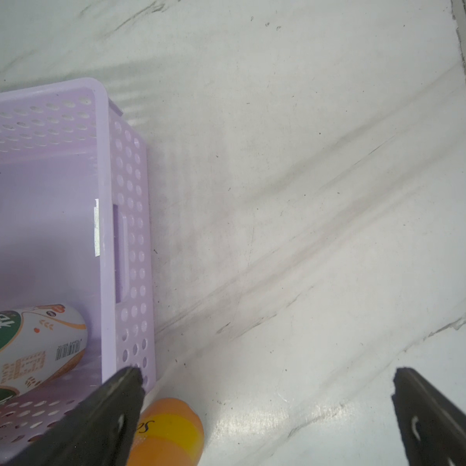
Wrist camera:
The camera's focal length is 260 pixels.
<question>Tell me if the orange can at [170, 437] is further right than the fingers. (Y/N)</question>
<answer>N</answer>
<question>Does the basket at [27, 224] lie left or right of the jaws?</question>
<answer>left</answer>
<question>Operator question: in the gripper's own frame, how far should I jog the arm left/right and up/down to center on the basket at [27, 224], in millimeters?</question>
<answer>left by 261 millimeters / down by 30 millimeters</answer>
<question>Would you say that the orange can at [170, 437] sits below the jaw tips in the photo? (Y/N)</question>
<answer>Y</answer>
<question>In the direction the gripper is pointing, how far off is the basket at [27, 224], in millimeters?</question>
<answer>approximately 192 millimeters</answer>
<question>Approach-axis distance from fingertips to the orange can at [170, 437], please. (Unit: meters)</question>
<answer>approximately 0.051 meters</answer>
